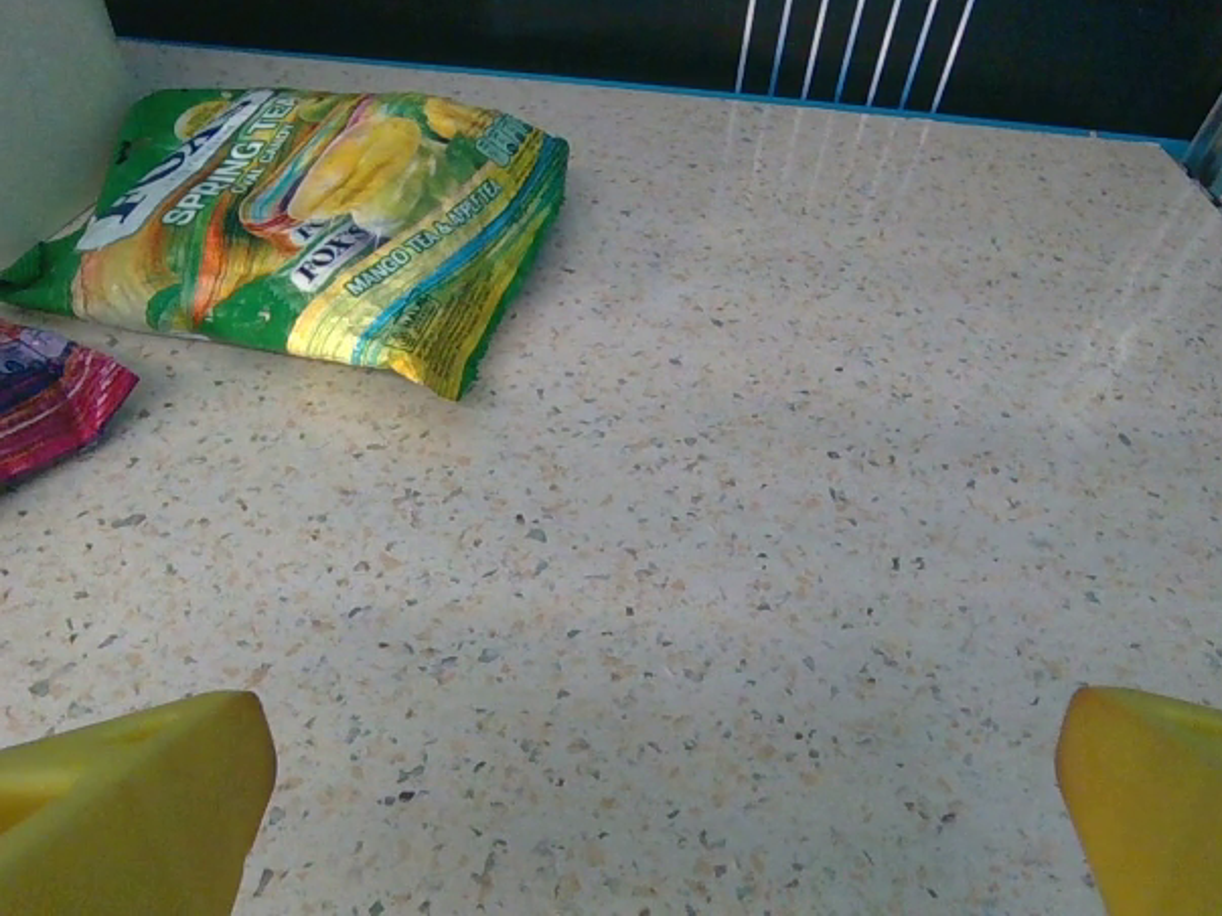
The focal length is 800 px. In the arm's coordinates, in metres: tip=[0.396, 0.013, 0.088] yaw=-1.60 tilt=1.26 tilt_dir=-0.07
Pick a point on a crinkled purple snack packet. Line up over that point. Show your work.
Crinkled purple snack packet: at (51, 400)
Spot straight below the gripper: below the image
Gap right in the image: about -0.151 m
Gap up in the image: about 0.110 m
Image right, in the arm's axes = (cos(yaw), sin(yaw)) = (cos(-1.60), sin(-1.60)) = (-0.029, -1.000)
Image up, in the arm's axes = (-sin(yaw), cos(yaw)) = (1.000, -0.029)
Move = gap right * image right + gap up * image up = -0.151 * (-0.029, -1.000) + 0.110 * (1.000, -0.029) = (0.114, 0.148) m
Goal = tip + move = (0.396, 0.013) + (0.114, 0.148) = (0.510, 0.161) m
Length of the move = sqrt(0.114^2 + 0.148^2) = 0.187 m
Already lined up (within 0.02 m)? 0.187 >= 0.02, so no
